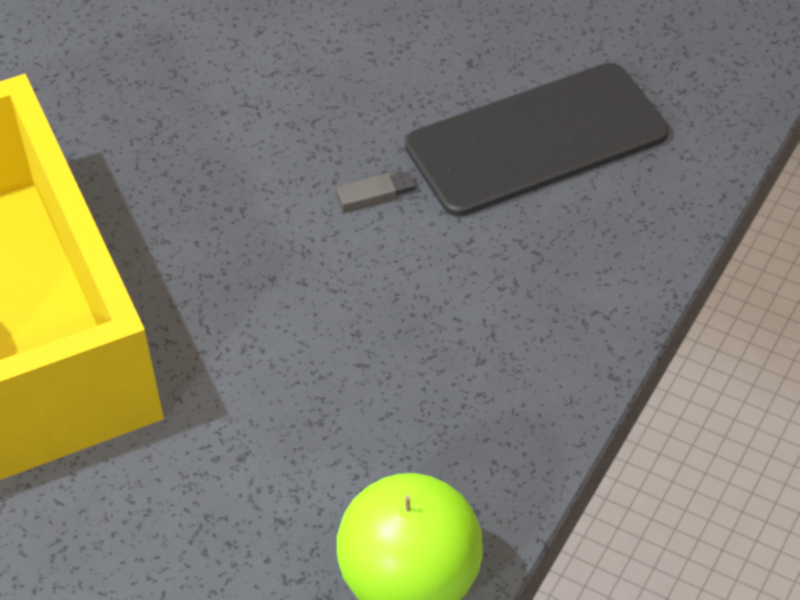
Okay, how far behind pixel (395, 518) does the plug at (373, 191) sit? No need to be exact.
20 cm
what is distance of the phone at (535, 138) to the camera
No need to be exact.
107 cm
What's the z-distance of pixel (12, 230) from the camera? No need to be exact.
104 cm
